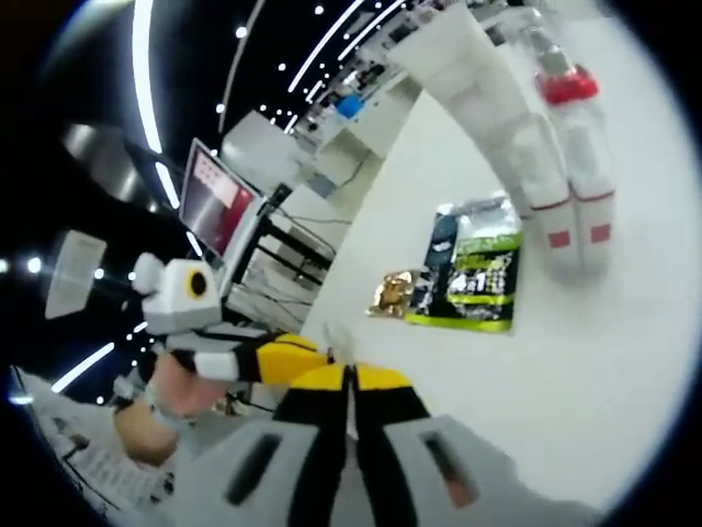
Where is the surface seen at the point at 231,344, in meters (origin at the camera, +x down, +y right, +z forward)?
(0.061, -0.090, 0.148)

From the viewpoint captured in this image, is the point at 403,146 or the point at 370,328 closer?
the point at 370,328

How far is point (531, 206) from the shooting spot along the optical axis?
9.6cm

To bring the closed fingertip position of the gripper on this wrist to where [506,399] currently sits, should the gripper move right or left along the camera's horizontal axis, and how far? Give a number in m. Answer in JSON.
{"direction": "right", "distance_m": 0.098}

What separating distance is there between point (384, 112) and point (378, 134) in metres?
0.349

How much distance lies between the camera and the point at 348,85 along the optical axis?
357.8 centimetres

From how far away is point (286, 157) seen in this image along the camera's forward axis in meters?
3.943

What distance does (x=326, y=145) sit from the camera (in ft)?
10.416

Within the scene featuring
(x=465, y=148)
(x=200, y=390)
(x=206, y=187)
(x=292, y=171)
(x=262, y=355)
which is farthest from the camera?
(x=292, y=171)

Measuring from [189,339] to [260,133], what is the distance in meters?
4.599

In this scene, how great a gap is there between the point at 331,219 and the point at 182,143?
307.1 cm

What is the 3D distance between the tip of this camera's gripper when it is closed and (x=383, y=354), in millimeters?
120

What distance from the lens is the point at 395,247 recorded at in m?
0.330

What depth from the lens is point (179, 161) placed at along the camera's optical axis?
288.5 centimetres

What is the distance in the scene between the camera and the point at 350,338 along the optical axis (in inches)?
11.65

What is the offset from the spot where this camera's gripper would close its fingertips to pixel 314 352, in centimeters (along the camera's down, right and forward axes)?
(0.7, -3.7, 2.1)

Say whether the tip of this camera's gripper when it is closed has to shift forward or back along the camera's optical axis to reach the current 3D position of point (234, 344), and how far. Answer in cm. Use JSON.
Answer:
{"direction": "forward", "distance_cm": 2.0}

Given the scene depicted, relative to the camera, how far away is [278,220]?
192.2 centimetres

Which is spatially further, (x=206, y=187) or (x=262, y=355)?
(x=206, y=187)

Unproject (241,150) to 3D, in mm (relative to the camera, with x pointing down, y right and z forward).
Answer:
(-2067, -2050, 3566)

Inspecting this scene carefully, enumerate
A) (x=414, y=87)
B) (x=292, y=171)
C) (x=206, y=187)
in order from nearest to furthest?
(x=206, y=187) < (x=414, y=87) < (x=292, y=171)

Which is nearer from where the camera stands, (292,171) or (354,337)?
(354,337)

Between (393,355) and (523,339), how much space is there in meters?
0.134

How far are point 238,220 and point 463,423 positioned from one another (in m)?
0.601

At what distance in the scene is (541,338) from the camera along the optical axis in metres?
0.116

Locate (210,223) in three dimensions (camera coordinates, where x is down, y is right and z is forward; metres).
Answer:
(-0.115, -0.423, 0.585)

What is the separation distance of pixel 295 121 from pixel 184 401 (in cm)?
519.6
